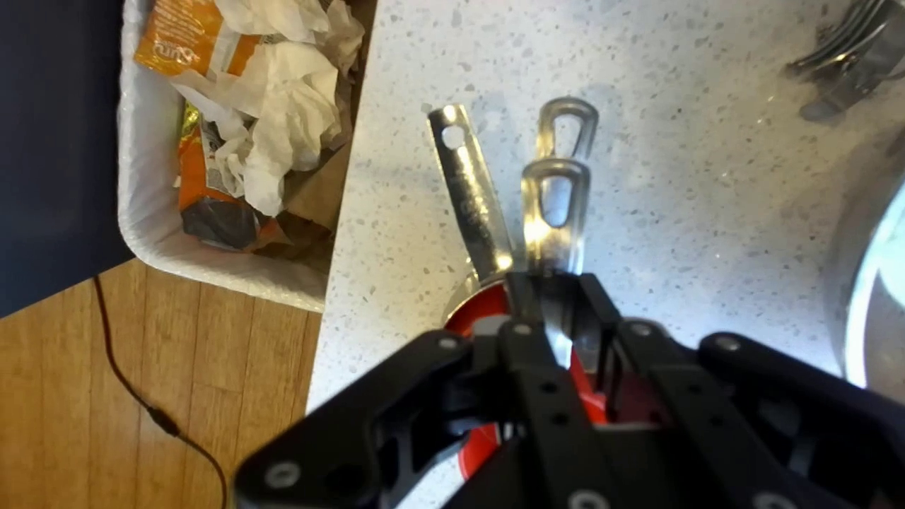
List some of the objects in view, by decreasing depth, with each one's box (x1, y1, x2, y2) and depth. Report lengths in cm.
black cable: [93, 276, 227, 509], 144.7 cm
crumpled white tissue: [214, 136, 251, 197], 47.6 cm
white trash bin: [117, 0, 327, 312], 47.2 cm
crumpled white tissue: [170, 70, 248, 140], 43.3 cm
orange snack wrapper: [134, 0, 261, 78], 43.1 cm
crumpled white tissue: [216, 42, 347, 216], 42.4 cm
metal measuring spoons: [521, 158, 590, 274], 17.9 cm

